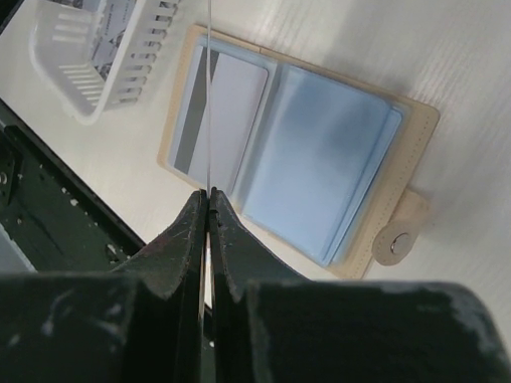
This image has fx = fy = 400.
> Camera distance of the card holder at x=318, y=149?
211 millimetres
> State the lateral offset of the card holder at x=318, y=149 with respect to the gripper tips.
57 millimetres to the right
